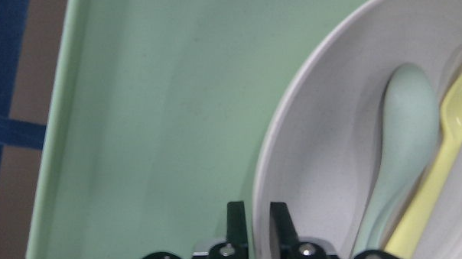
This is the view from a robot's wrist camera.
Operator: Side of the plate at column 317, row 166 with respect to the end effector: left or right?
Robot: Right
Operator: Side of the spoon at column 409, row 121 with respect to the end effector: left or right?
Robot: Right
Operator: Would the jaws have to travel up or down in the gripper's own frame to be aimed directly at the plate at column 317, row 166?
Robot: Up
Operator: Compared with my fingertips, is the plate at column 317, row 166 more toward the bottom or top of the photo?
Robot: Top
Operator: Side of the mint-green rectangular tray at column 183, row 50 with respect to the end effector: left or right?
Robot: Left
